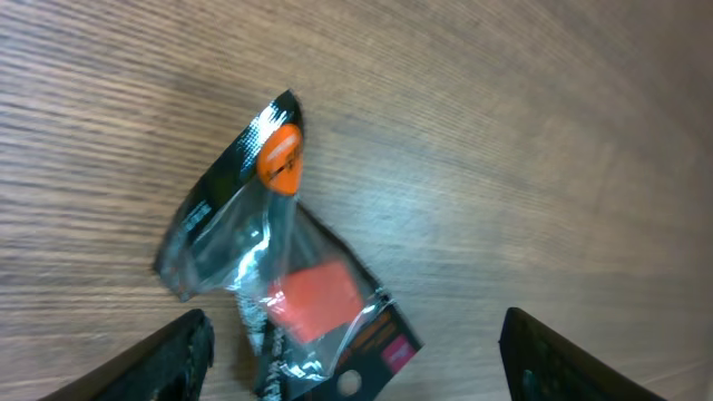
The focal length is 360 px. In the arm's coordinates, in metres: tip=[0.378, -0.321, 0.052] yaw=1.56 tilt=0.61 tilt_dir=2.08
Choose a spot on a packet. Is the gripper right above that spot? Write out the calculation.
Packet: pixel (248, 245)
Where the gripper would land: (306, 288)
Error right in the image ≈ -0.020 m
Error up in the image ≈ 0.019 m
Image right, in the arm's axes = (cos(yaw), sin(yaw)) = (cos(1.56), sin(1.56)) = (0.011, 1.000)
Image up, in the arm's axes = (-sin(yaw), cos(yaw)) = (-1.000, 0.011)
Move = error right · image right + error up · image up = -0.020 · (0.011, 1.000) + 0.019 · (-1.000, 0.011) = (-0.019, -0.020) m
Goal = tip + move = (0.378, -0.321) + (-0.019, -0.020) = (0.359, -0.341) m
Length of the move = √((-0.019)² + (-0.020)²) = 0.028 m
Lined up (within 0.02 m)? 0.028 ≥ 0.02, so no
